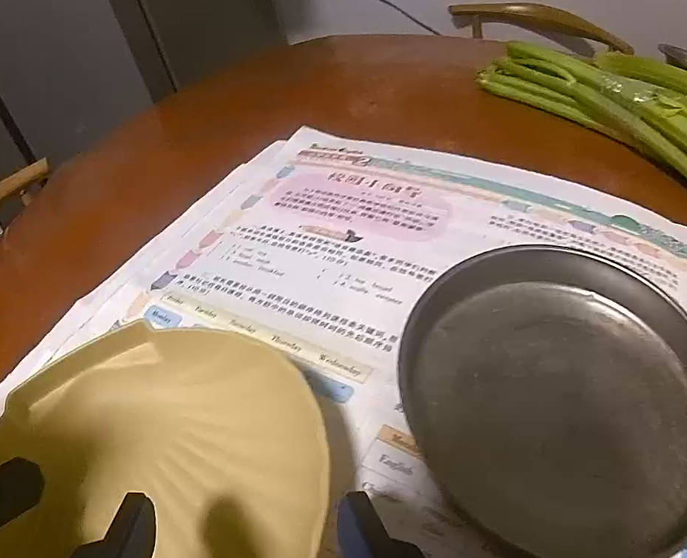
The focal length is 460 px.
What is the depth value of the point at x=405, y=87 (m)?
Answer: 0.413 m.
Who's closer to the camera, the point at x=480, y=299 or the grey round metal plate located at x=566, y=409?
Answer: The grey round metal plate located at x=566, y=409.
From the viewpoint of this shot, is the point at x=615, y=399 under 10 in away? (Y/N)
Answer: Y.
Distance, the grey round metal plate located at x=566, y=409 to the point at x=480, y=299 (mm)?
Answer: 60 mm.
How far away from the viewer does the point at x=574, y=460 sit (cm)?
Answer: 13.7 cm.
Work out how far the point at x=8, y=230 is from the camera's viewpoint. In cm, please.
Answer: 33.1 cm.
